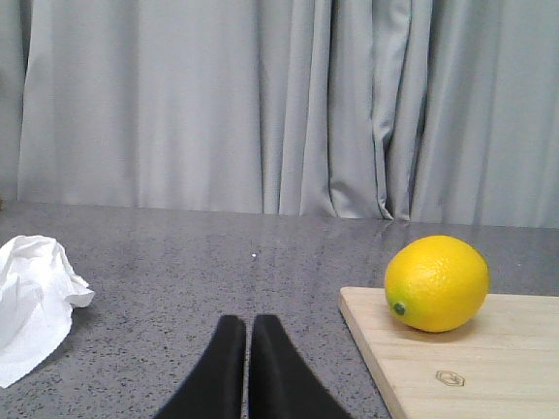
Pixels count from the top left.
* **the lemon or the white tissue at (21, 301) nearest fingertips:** The lemon.
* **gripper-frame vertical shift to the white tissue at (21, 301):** Down 11.3 cm.
